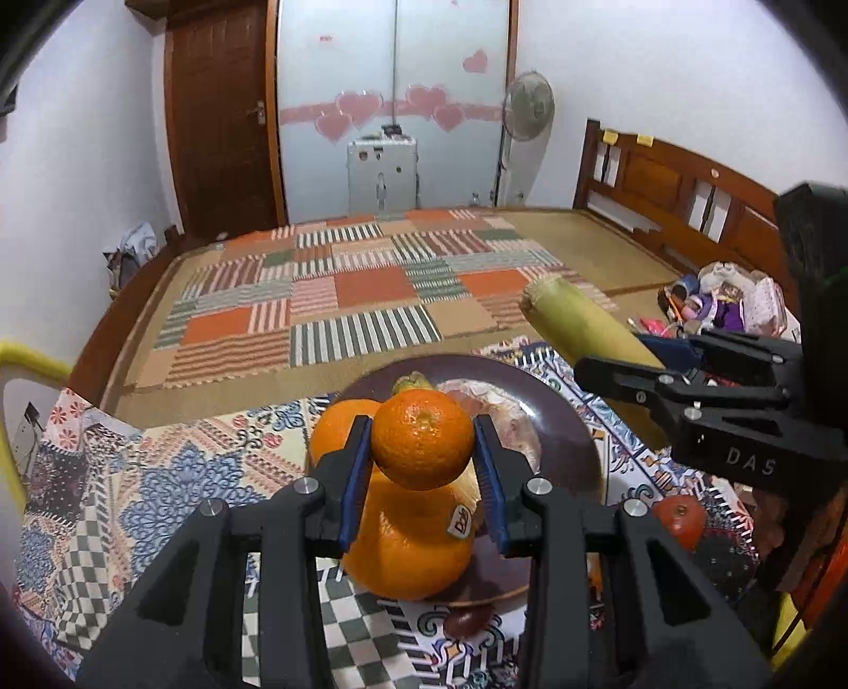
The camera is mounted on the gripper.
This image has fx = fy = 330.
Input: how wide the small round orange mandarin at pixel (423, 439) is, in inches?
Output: Best guess: 1.4 inches.
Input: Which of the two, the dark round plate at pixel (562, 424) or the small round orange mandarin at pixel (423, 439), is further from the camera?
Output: The dark round plate is more distant.
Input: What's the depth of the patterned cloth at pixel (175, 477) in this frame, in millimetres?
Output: I'd say 190 millimetres.
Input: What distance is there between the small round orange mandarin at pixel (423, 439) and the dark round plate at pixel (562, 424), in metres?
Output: roughly 0.163 metres
